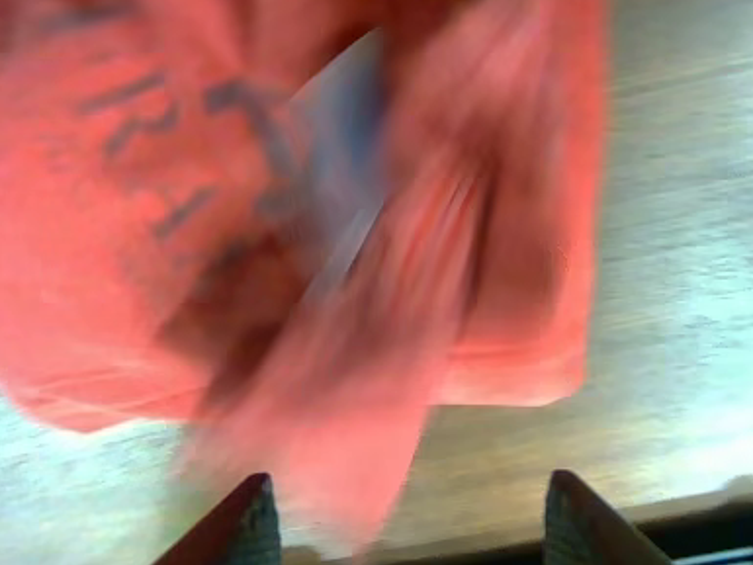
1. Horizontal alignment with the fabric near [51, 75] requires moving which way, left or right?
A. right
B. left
B
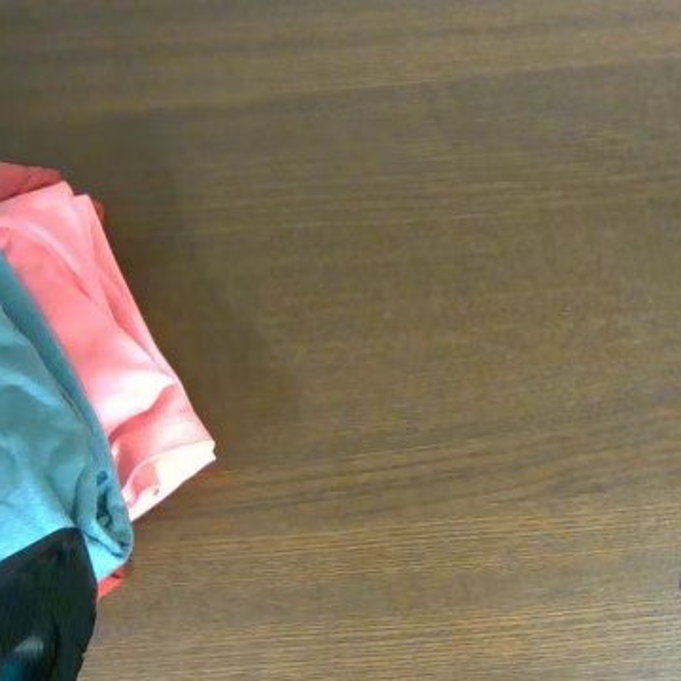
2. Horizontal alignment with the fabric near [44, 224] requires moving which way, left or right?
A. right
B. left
B
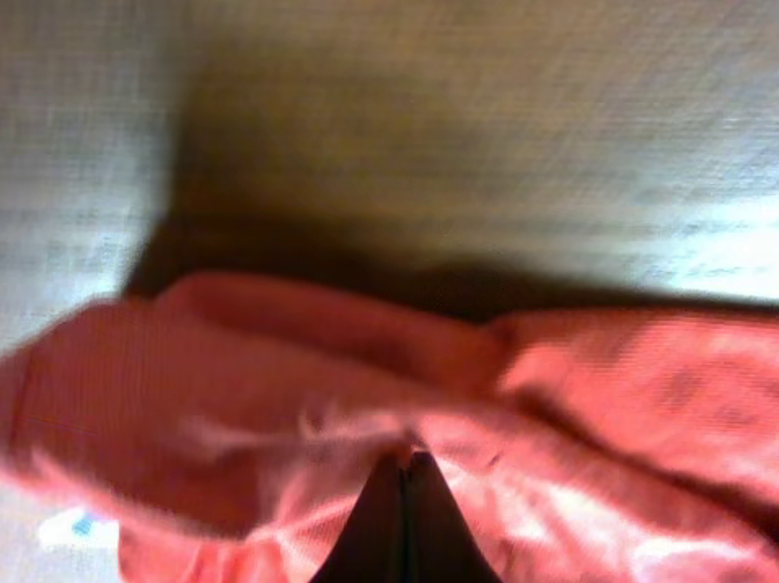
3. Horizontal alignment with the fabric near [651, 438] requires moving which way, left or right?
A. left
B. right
B
